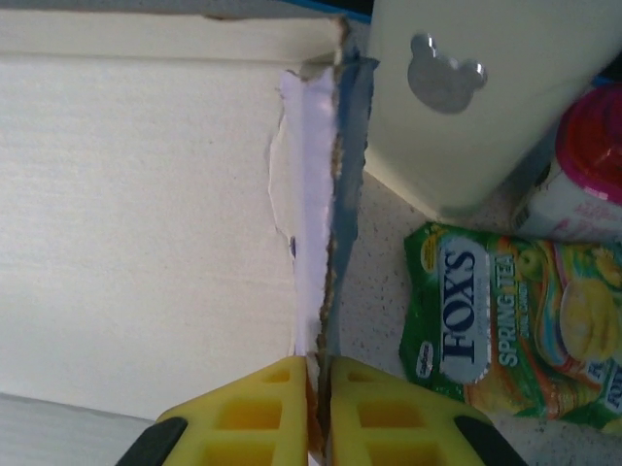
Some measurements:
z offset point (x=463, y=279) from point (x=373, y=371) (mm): 177
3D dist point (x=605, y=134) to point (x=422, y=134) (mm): 101
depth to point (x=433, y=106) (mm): 226
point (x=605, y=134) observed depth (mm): 213
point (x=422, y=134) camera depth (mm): 248
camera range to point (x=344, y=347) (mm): 258
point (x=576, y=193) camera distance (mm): 226
